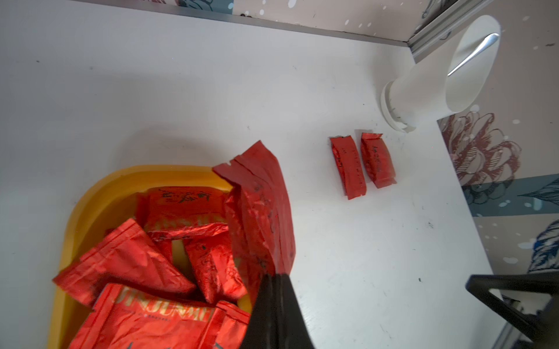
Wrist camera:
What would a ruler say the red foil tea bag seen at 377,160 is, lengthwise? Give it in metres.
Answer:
0.101
